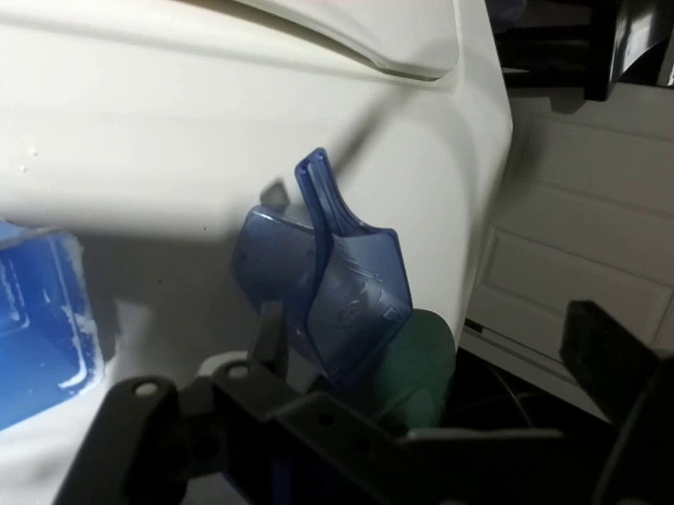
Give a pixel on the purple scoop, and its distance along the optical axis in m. (359, 295), 0.241 metres
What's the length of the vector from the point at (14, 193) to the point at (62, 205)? 0.017 metres
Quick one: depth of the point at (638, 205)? 1.421 metres
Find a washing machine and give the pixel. (124, 139)
